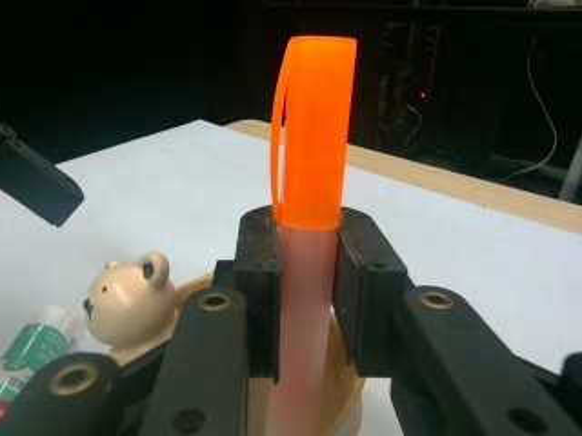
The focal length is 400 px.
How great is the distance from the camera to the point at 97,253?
291 mm

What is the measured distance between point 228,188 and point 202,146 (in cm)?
12.5

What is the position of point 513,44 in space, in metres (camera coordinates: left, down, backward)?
(-0.739, -0.578, -1.349)

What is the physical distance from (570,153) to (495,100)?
316 millimetres

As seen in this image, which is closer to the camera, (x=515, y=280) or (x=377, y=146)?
(x=515, y=280)

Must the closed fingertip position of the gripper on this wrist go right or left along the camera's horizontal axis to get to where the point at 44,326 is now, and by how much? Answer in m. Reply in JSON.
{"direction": "left", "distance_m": 0.130}

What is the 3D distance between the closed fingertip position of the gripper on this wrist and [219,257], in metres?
0.183

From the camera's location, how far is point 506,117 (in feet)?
5.014

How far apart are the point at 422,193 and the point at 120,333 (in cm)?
31.3

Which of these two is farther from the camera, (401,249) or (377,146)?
(377,146)

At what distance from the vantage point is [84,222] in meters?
0.332

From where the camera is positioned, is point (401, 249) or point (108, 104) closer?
point (401, 249)

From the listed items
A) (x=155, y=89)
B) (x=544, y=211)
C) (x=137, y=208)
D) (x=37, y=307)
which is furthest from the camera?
(x=155, y=89)

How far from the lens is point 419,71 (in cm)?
177.2

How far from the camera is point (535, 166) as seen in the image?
149.6 centimetres

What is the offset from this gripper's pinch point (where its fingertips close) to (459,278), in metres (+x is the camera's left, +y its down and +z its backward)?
(-0.106, 0.033, -0.150)

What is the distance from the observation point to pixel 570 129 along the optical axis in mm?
1406

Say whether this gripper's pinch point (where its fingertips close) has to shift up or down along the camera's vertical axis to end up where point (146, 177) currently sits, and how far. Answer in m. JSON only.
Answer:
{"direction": "up", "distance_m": 0.049}

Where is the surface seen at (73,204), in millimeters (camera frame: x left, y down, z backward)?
(107, -7, -188)

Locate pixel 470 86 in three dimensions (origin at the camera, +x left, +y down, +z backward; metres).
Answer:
(-0.693, -0.512, -1.570)

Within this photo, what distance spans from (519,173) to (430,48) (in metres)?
0.644

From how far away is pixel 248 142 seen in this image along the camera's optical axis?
0.485m

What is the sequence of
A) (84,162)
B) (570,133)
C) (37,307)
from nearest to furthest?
1. (37,307)
2. (84,162)
3. (570,133)

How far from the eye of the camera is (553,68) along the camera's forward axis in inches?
53.22

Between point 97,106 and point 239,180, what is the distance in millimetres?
642

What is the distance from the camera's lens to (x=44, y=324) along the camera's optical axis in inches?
7.78

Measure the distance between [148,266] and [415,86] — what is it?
1895 millimetres
